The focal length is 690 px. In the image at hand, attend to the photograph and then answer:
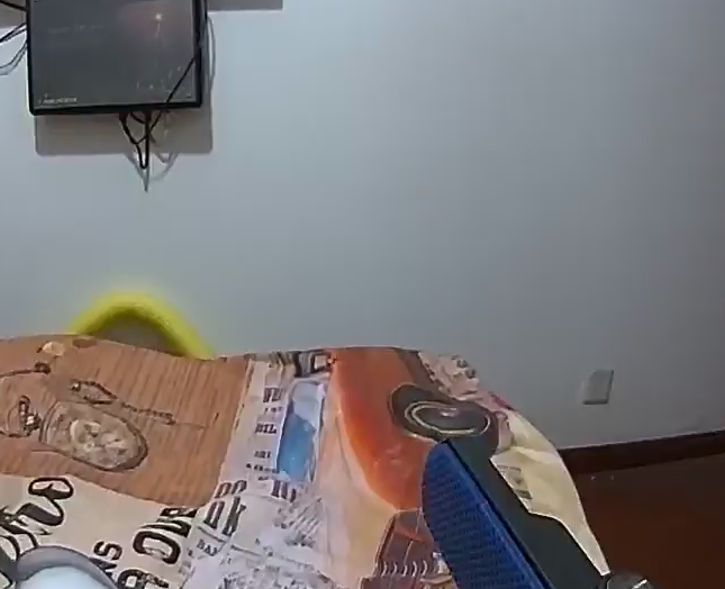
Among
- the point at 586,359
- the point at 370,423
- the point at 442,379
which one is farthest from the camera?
the point at 586,359

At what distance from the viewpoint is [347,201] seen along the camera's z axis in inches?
63.68

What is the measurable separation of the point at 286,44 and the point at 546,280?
86.3cm

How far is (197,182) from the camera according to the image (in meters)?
1.555

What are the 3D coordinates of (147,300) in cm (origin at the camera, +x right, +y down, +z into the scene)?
(-50.6, 1.6, 159.2)

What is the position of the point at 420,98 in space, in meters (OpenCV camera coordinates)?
(0.150, -0.450, 1.586)

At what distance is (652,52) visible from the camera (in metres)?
1.646

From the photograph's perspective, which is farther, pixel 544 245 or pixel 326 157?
pixel 544 245

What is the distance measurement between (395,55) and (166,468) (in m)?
1.134

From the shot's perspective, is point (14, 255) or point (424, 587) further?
point (14, 255)

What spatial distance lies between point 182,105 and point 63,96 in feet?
0.883

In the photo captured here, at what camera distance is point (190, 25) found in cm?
139.2

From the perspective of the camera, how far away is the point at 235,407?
93.3 centimetres

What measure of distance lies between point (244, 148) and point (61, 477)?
1.051 m

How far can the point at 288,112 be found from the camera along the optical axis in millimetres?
1547

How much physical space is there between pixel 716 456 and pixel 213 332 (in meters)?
1.611

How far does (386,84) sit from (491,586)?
155.4 cm

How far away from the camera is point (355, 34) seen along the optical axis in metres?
1.528

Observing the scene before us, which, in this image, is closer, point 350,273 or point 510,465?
point 510,465

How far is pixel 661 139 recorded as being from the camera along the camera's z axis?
1706 mm

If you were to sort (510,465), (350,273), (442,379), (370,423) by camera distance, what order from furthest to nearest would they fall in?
(350,273), (442,379), (370,423), (510,465)

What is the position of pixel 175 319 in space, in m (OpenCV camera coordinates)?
(-0.443, 0.062, 1.616)

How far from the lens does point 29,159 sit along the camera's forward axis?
1.479 meters
